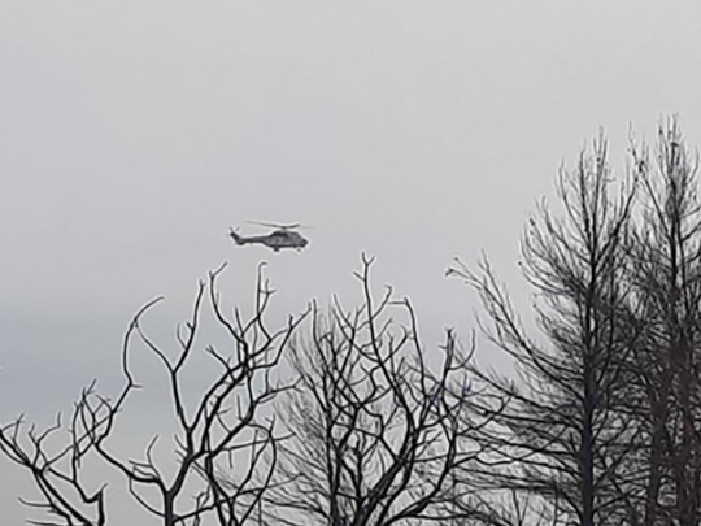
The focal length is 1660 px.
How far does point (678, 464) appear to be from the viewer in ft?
72.1

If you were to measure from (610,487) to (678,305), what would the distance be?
3.57 metres

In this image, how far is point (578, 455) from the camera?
22.7 meters

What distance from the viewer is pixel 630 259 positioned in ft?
82.4

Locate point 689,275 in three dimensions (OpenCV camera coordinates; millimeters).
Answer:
(5137, 204, 25455)

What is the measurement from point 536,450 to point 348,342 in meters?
8.63

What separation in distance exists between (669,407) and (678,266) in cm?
342

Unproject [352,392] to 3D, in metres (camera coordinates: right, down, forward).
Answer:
(0.02, 1.21, 15.49)

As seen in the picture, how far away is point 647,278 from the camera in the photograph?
24.9 meters

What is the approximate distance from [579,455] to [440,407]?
30.9ft

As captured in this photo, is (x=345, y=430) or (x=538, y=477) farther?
(x=538, y=477)

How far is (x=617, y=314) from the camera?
78.4 feet

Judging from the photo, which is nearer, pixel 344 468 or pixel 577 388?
pixel 344 468

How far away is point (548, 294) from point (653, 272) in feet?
5.51

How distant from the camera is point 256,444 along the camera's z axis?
487 inches

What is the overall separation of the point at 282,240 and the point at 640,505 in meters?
12.6

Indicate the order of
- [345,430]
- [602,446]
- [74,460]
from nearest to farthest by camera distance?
[74,460], [345,430], [602,446]

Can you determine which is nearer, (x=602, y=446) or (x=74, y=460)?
(x=74, y=460)

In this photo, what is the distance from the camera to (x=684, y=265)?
1005 inches

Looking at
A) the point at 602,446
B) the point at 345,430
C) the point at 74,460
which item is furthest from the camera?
the point at 602,446

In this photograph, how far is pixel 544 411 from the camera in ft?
76.5

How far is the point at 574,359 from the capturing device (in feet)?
78.0

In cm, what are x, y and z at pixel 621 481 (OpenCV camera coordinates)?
(367, 297, 2267)
